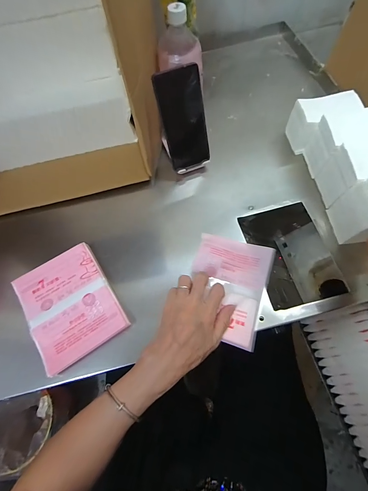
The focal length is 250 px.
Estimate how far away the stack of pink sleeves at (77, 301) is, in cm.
38.9
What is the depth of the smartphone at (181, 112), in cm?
44.3
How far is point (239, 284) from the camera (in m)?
0.391
